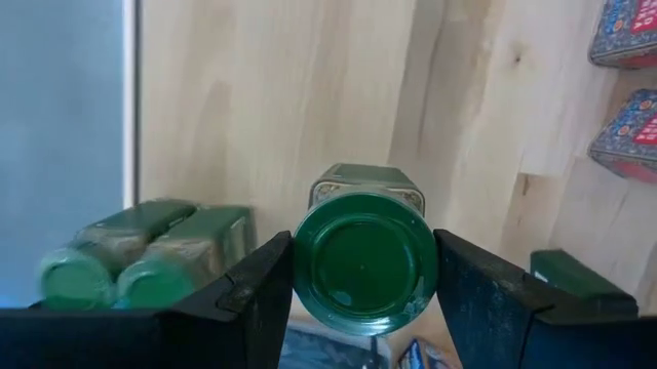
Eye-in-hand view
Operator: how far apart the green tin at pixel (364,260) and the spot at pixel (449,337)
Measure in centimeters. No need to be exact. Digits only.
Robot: 28
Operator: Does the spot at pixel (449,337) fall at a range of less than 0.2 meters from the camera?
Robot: nope
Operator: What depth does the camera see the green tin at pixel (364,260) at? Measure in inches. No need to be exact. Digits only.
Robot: 4
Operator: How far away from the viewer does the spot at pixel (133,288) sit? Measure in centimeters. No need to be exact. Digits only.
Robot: 16
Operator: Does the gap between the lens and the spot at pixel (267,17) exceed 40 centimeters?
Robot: nope
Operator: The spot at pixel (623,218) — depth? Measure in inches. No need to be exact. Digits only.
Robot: 11
